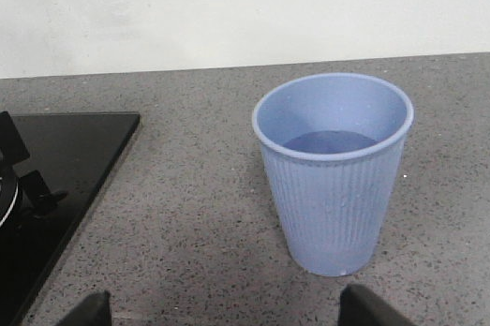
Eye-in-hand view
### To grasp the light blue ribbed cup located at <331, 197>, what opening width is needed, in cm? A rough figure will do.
7

